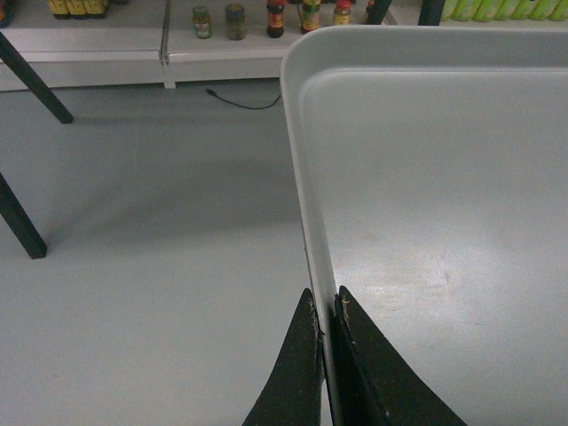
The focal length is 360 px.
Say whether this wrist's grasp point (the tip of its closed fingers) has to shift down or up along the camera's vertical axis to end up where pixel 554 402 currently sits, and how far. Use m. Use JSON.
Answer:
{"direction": "down", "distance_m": 0.030}

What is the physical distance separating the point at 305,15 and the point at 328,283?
147.5 centimetres

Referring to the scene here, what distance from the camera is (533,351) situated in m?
0.100

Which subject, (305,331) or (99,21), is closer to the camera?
(305,331)

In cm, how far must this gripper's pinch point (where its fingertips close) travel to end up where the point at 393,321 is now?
2.2

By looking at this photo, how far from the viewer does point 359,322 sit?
8.0 cm

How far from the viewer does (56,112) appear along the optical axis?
1.209 m

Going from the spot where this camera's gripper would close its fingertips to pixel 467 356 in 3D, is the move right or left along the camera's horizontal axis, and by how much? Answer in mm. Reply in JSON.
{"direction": "right", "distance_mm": 40}

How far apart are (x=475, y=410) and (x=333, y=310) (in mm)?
45

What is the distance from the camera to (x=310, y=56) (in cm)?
14.6

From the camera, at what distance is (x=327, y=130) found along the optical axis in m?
0.139

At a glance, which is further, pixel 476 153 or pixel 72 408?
pixel 72 408

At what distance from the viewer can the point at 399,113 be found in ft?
0.487

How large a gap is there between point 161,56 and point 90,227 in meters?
0.681

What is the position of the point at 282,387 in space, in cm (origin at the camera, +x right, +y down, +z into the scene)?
(-0.1, 3.1, 6.5)

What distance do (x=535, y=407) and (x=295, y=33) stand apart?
4.983 feet

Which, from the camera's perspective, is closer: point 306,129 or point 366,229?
point 366,229

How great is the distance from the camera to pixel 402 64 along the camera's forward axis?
159 mm

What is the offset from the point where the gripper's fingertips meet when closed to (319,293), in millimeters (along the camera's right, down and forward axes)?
(-1, -4, -11)

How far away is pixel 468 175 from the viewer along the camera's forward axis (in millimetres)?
132

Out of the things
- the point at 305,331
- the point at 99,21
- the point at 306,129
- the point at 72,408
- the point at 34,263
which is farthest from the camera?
the point at 99,21

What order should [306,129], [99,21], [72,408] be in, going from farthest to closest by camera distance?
[99,21]
[72,408]
[306,129]

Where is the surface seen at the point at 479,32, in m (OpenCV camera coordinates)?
(0.084, -0.084, 0.158)

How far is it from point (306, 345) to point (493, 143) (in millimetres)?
119

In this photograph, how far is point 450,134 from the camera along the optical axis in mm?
144

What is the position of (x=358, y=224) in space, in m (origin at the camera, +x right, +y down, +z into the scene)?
(0.022, 0.002, 0.118)

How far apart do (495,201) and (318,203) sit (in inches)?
2.51
